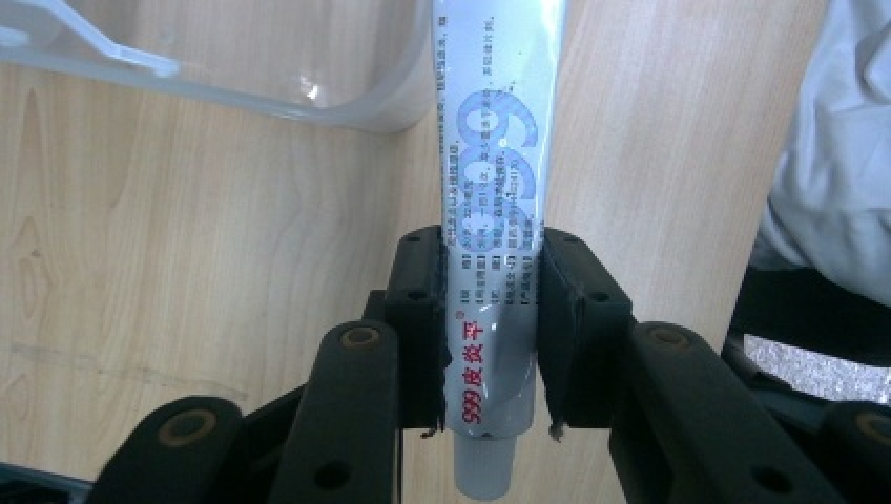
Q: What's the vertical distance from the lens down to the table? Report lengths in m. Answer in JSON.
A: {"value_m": 0.250}
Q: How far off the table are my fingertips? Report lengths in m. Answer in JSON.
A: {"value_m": 0.139}
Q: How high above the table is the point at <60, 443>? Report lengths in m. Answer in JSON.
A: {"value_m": 0.000}
